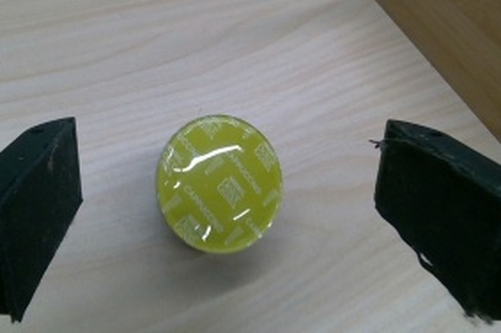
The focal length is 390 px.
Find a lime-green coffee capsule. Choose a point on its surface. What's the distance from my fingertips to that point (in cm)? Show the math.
Where the fingertips would meet: at (227, 146), depth ≈ 11.4 cm
Lime-green coffee capsule: at (218, 181), depth ≈ 14.6 cm
Ahead = object depth - fingertip depth = 14.6 - 11.4 = 3.2 cm
Right of the fingertips ≈ -0.1 cm
Down from the fingertips ≈ 1.6 cm
Straight-line distance = sqrt(ahead^2 + right^2 + down^2) = sqrt(3.2^2 + (-0.1)^2 + 1.6^2) = 3.6 cm
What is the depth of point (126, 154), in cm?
18.9
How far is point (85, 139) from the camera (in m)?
0.192
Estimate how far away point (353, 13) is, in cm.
26.2
